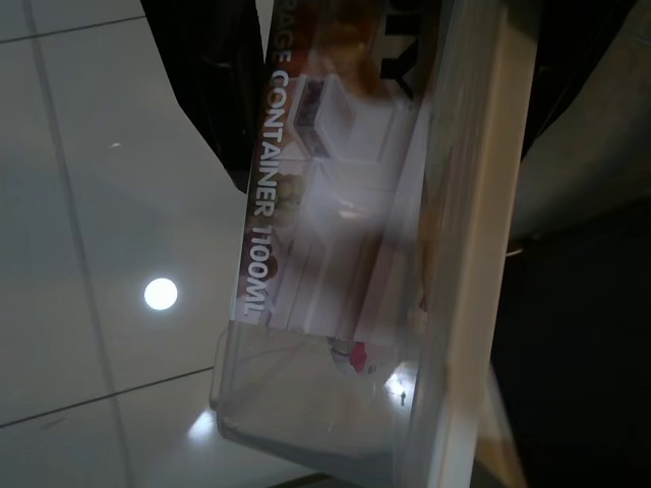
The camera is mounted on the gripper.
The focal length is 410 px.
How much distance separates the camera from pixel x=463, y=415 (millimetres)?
64mm

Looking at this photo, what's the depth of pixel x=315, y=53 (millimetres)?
81mm

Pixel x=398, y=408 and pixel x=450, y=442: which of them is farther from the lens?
Pixel x=398, y=408

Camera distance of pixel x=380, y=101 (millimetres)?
81mm

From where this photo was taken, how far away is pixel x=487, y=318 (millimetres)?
65mm

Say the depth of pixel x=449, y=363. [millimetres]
65mm

